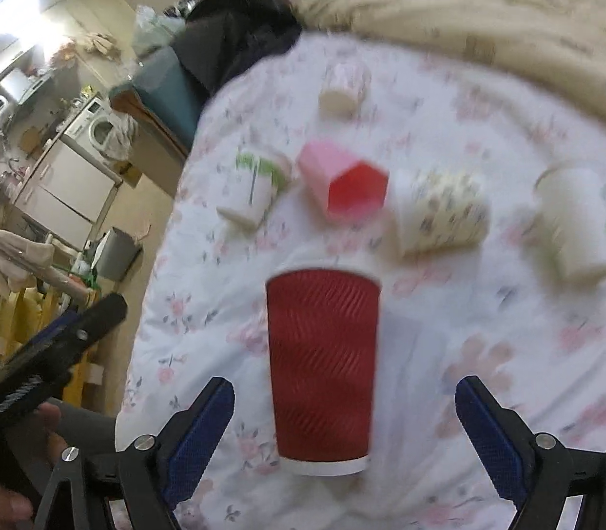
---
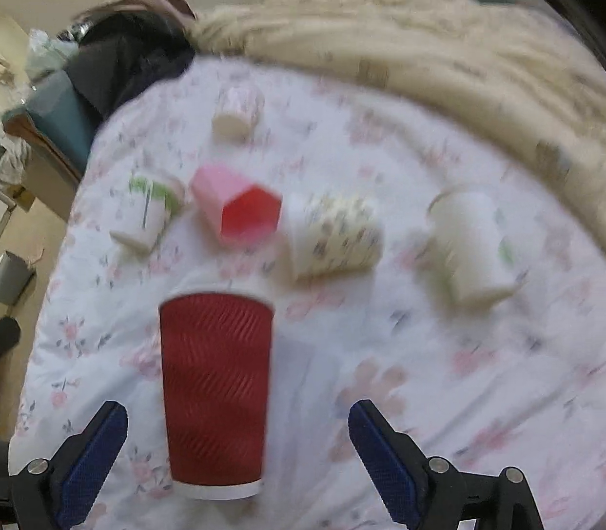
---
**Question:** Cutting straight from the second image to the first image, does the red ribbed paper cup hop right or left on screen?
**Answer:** right

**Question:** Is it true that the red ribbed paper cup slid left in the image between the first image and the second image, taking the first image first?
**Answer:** yes

